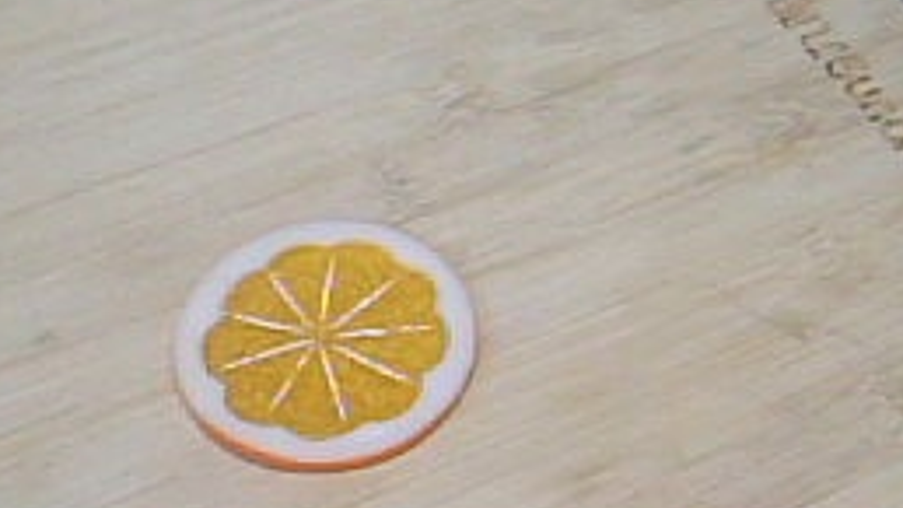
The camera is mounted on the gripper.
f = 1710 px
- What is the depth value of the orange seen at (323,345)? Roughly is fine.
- 327 mm
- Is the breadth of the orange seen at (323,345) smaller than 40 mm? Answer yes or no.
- no
